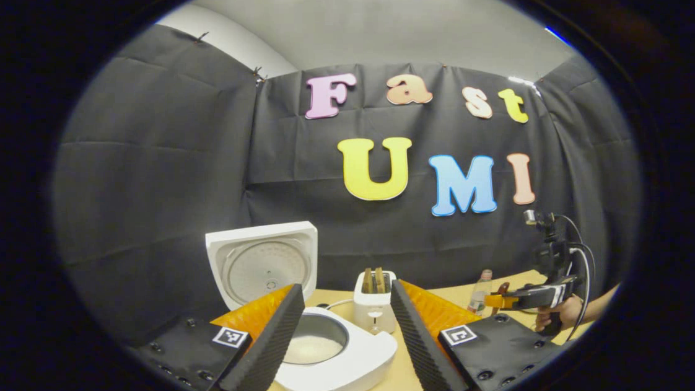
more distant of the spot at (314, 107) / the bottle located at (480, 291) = spot at (314, 107)
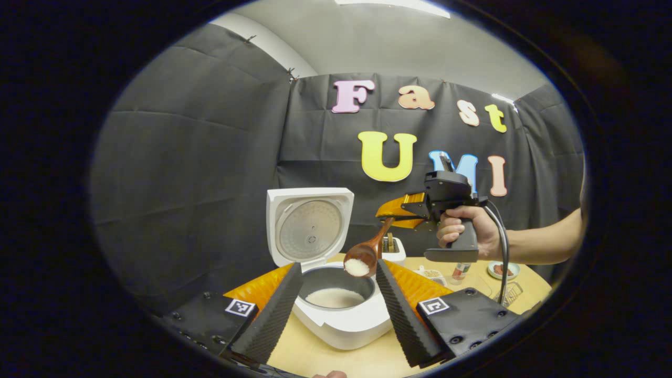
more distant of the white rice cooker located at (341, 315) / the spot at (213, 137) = spot at (213, 137)
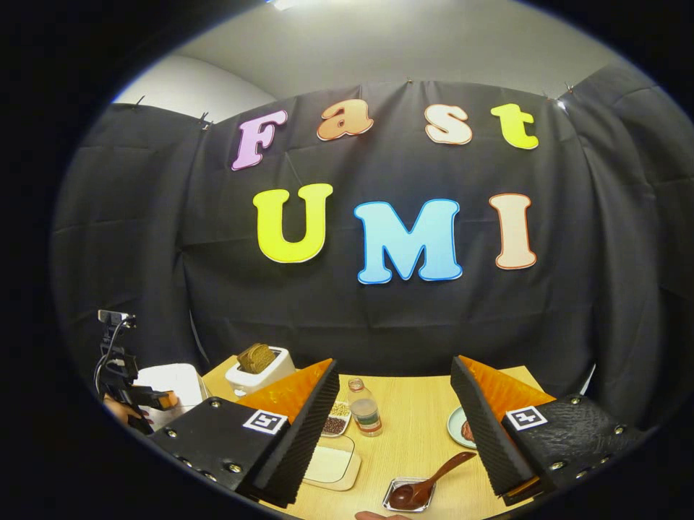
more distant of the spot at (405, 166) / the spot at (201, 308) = spot at (201, 308)
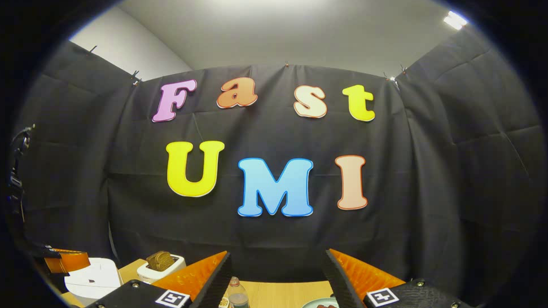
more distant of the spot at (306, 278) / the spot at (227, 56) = spot at (227, 56)
